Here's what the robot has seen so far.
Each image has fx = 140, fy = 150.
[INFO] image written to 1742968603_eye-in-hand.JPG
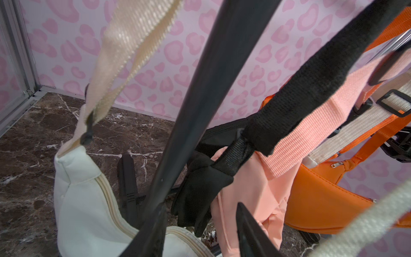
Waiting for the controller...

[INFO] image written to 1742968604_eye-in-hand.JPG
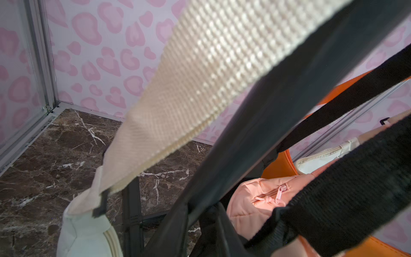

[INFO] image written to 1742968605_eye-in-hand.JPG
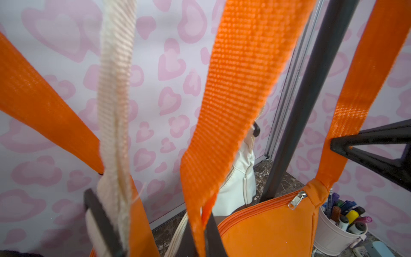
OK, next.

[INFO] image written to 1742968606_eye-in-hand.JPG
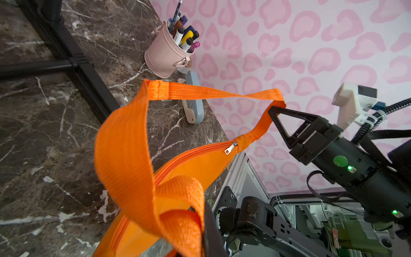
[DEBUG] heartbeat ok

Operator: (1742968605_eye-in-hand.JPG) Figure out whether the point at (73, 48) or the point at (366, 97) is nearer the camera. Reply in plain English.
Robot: The nearer one is the point at (366, 97).
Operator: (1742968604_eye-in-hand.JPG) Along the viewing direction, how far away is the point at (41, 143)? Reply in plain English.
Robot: Around 37.5 centimeters.
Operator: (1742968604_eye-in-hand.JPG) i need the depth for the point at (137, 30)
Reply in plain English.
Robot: Roughly 40.8 centimeters.
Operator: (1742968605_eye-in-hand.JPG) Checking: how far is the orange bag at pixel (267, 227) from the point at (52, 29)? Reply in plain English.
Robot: It comes to 44.1 centimeters.
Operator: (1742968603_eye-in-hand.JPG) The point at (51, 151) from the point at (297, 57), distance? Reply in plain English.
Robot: About 84.8 centimeters.
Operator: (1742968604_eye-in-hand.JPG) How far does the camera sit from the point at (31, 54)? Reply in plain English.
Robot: The camera is 38.0 centimeters from the point at (31, 54).
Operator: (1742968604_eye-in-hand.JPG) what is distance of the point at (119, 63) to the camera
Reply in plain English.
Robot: Estimated at 45.5 centimeters.
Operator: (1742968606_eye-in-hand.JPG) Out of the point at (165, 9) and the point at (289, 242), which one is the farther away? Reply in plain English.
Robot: Probably the point at (165, 9).
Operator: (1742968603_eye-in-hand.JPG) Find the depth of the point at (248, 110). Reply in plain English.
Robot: The point at (248, 110) sits about 71.2 centimeters away.
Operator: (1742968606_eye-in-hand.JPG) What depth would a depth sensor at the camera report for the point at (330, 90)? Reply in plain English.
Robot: Maybe 43.9 centimeters.
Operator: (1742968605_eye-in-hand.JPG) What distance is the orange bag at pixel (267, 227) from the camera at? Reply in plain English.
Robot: Approximately 25.2 centimeters.
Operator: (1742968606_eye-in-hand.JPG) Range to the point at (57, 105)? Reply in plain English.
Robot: It's about 24.4 centimeters away.
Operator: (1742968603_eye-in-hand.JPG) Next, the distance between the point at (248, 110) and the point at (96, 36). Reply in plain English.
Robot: Close to 64.0 centimeters.
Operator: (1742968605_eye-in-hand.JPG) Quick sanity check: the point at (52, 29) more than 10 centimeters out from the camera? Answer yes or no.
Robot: Yes.
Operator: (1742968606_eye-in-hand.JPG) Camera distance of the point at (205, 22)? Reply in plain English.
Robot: 51.4 centimeters or so.
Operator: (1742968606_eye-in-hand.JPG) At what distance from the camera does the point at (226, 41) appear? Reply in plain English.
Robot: 51.2 centimeters, roughly.
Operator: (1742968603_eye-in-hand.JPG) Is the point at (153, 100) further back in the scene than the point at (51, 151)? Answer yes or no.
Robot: Yes.
